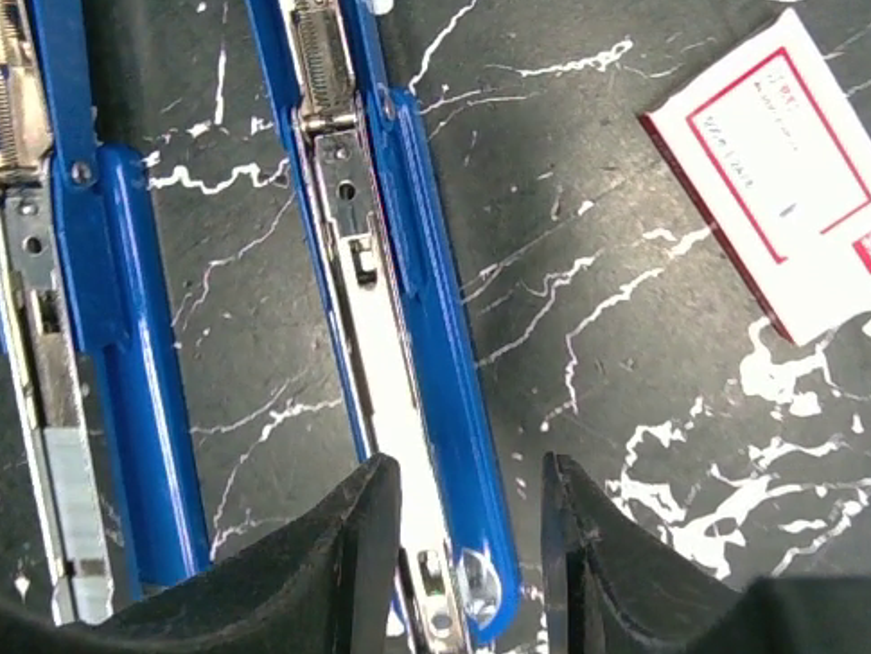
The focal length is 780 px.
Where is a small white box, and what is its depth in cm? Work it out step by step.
Location: (756, 132)
Edge pixels: (717, 233), (867, 134)
Apparent span = √((867 − 717)² + (233 − 134)²) = 180 px
Physical span ≈ 4.0 cm
Distance from the camera = focal length × physical span ÷ apparent span = 780 × 4.0 ÷ 180 = 17.3 cm
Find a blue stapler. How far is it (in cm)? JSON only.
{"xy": [60, 185], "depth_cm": 17.1}
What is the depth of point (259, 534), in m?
0.23
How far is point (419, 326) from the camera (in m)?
0.19
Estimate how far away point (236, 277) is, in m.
0.20
